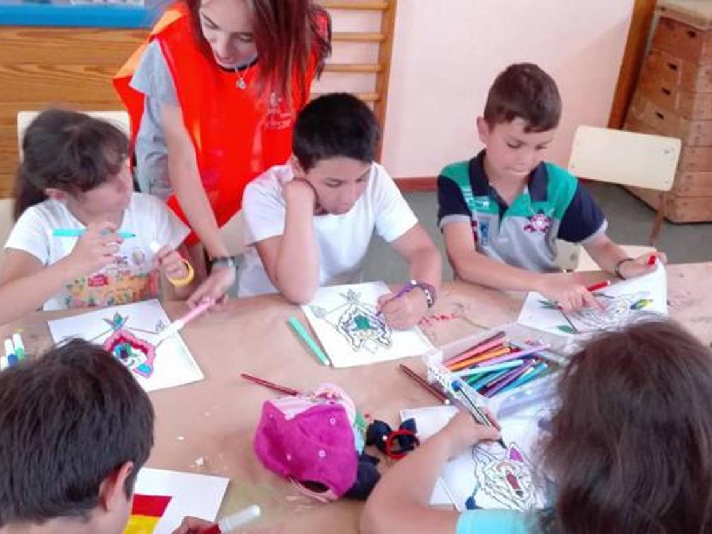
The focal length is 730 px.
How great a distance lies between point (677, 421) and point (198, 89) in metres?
1.10

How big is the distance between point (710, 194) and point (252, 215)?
105 inches

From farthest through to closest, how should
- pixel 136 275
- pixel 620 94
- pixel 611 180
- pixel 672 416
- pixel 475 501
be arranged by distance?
pixel 620 94
pixel 611 180
pixel 136 275
pixel 475 501
pixel 672 416

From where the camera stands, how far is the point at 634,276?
57.9 inches

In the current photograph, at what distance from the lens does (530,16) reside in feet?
10.7

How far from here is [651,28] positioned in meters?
3.44

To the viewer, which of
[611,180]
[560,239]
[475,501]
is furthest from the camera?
[611,180]

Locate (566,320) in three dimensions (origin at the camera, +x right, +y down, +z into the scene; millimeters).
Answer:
(386, 98, 1331)

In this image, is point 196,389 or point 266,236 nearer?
point 196,389

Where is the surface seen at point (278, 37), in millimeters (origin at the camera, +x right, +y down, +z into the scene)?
(-137, -405, 1285)

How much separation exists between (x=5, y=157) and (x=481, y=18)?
2029 millimetres

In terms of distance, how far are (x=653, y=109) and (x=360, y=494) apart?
3052 mm

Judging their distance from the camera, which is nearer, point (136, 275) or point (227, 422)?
point (227, 422)

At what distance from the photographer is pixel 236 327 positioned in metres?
1.23

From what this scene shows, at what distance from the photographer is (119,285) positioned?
4.58 feet

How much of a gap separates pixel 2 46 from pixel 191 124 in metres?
1.25

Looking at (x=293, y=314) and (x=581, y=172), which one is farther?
(x=581, y=172)

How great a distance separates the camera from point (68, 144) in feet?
4.16

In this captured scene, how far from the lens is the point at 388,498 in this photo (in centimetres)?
86

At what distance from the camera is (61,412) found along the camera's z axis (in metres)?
0.68

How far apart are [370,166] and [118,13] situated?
1378 mm

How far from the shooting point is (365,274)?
266 centimetres

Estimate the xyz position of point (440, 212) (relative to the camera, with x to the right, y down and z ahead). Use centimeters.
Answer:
(19, -12, 164)
